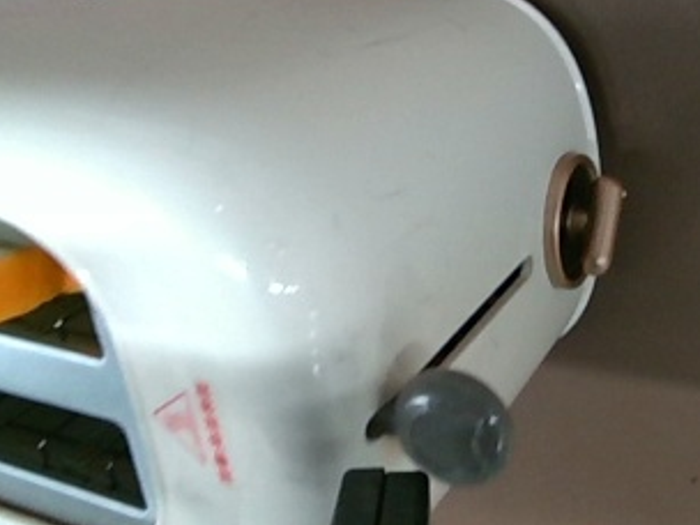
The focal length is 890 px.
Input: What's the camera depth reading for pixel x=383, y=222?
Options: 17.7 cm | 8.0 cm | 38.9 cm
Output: 17.7 cm
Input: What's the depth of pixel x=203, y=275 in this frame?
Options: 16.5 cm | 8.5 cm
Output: 16.5 cm
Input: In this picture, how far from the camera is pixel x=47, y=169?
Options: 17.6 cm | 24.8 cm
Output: 17.6 cm
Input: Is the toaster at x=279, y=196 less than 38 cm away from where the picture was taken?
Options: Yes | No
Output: Yes
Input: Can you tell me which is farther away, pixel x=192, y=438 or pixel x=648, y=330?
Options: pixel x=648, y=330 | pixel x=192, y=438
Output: pixel x=648, y=330
